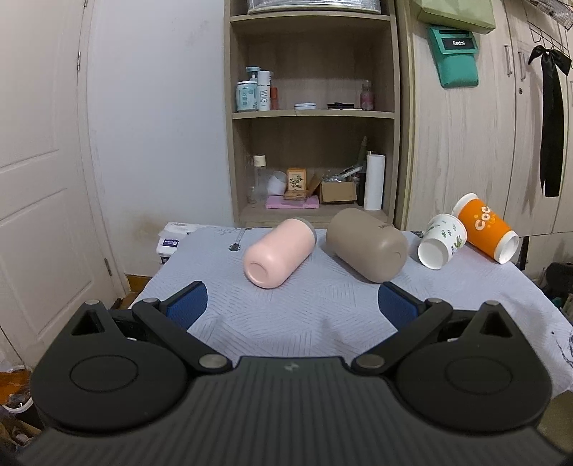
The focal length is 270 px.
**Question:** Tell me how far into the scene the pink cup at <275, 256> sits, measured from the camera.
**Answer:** 317 millimeters.

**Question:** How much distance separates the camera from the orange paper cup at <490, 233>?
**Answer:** 362 millimeters.

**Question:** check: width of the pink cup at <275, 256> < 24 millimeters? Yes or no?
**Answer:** No.

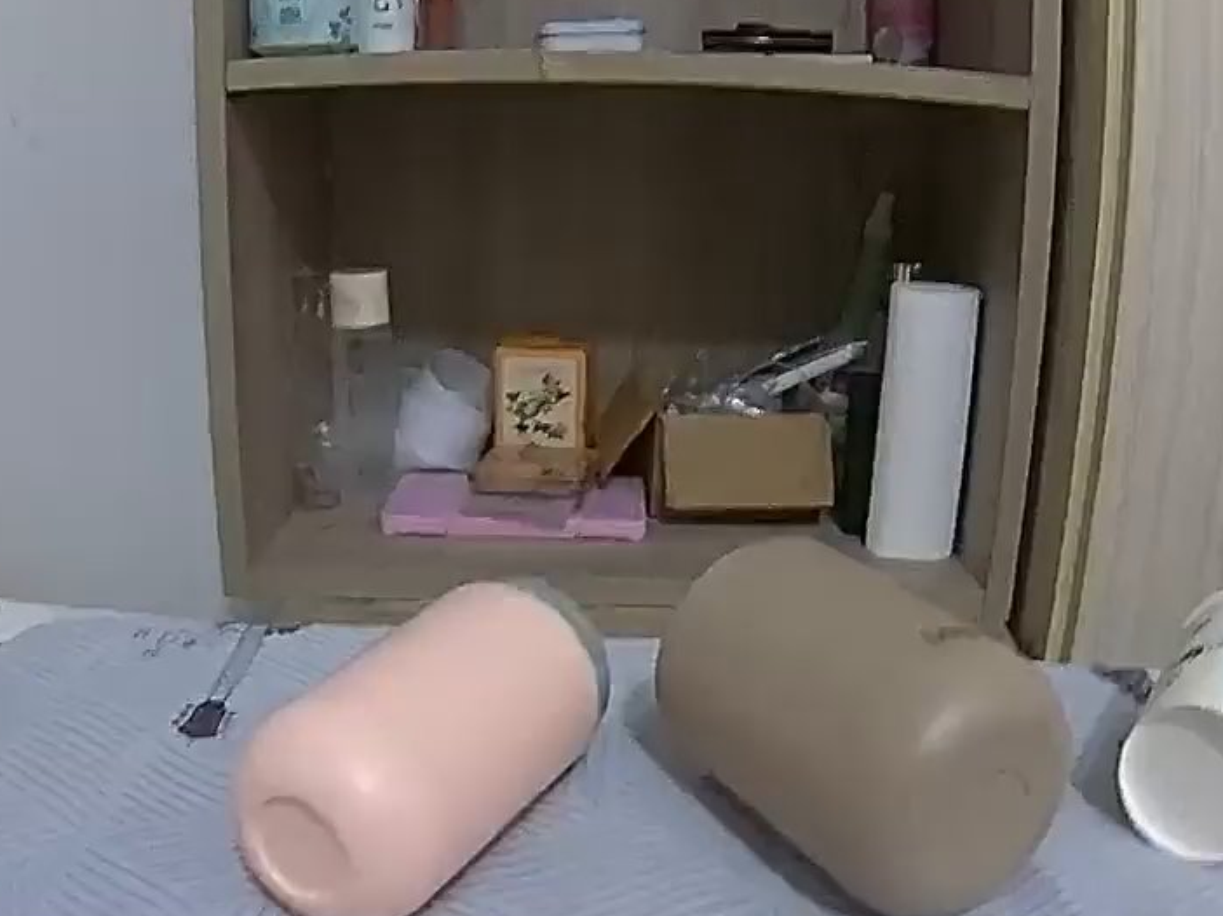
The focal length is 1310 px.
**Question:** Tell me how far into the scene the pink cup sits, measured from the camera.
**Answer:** 303 millimeters.

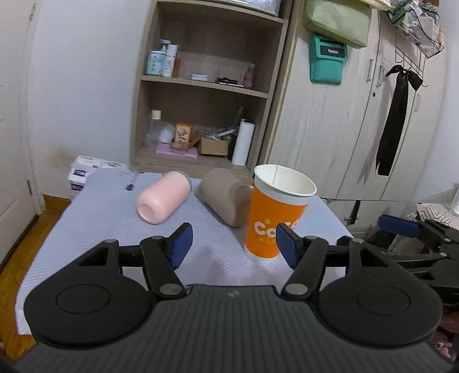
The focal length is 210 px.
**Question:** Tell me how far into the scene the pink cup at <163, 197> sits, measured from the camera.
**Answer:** 332 millimeters.

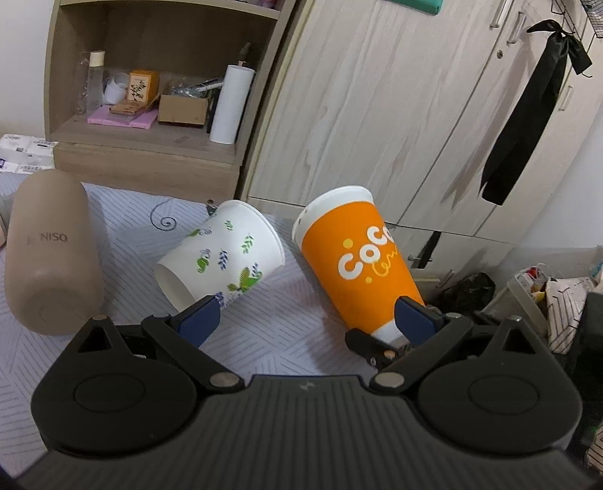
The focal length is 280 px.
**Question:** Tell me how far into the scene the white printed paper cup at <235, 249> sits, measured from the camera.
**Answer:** 188 millimeters.

